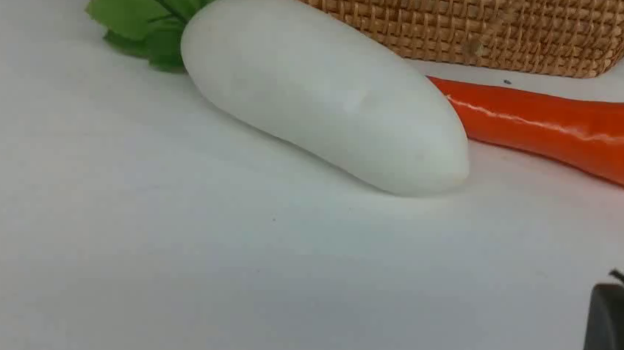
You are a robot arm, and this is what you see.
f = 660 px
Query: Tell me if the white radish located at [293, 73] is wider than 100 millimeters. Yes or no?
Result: no
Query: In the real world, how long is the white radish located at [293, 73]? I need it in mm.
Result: 127 millimeters
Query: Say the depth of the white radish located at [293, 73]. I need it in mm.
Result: 259 millimeters
